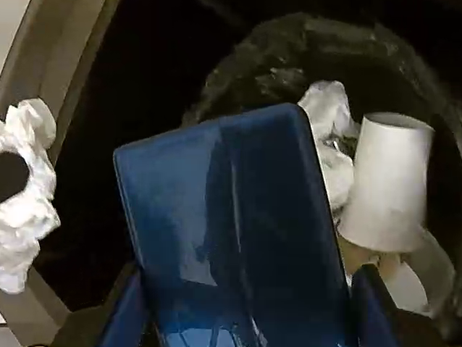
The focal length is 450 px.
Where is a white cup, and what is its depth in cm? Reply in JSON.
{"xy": [382, 216], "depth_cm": 30.7}
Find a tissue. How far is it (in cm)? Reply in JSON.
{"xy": [24, 219], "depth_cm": 17.5}
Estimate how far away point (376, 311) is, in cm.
9.6
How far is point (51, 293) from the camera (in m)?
0.342
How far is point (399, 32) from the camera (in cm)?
28.2
